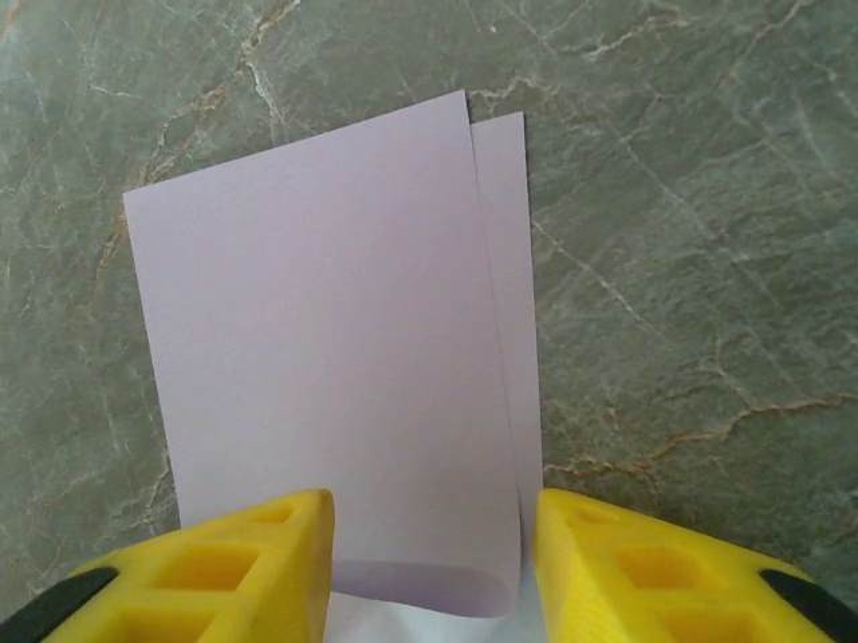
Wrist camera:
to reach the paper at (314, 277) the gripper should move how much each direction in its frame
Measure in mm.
left by 28 / up by 28 / forward by 43
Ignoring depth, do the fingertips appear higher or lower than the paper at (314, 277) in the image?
lower
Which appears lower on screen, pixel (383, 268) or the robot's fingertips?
the robot's fingertips
